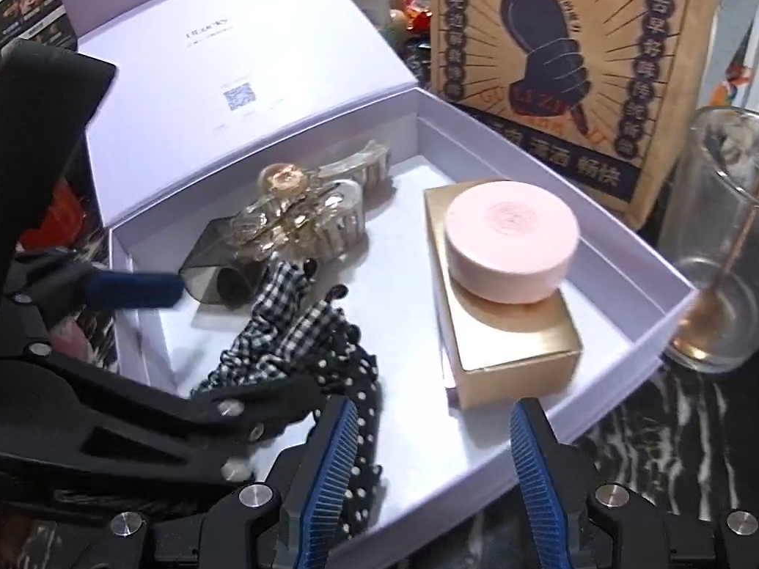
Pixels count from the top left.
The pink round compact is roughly 4.7 cm across.
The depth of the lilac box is 26.3 cm.
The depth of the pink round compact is 15.7 cm.
